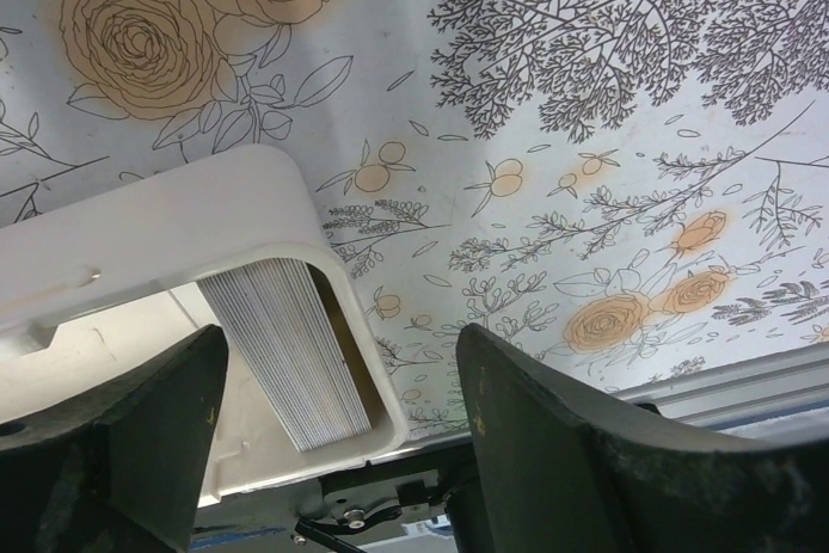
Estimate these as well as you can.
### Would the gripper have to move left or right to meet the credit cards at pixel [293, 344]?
Left.

